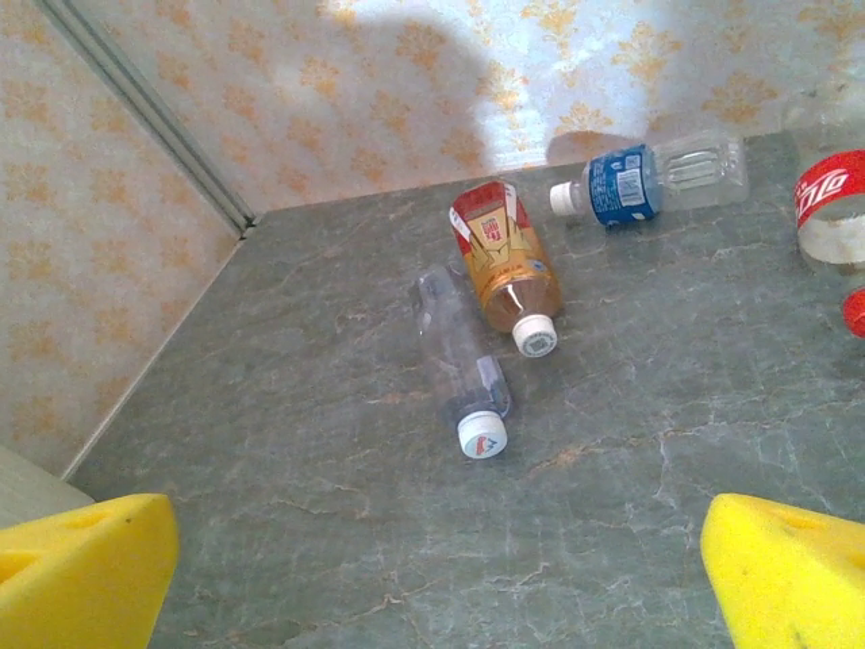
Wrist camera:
Should the operator aim the camera further right or left to frame the blue-labelled bottle at (649,176) in the middle?
right

Looking through the camera, which side of the blue-labelled bottle at (649,176) does the red label at (502,257) not sit on, right or left?
right

If this photo were rotated a quarter turn clockwise, which part would the red-labelled bottle at (831,202) end up in, bottom or top?
bottom

Switching this landscape shot to portrait by rotating it 90 degrees to the left, is the red-labelled bottle at (831,202) above or below the red label at (502,257)?
above

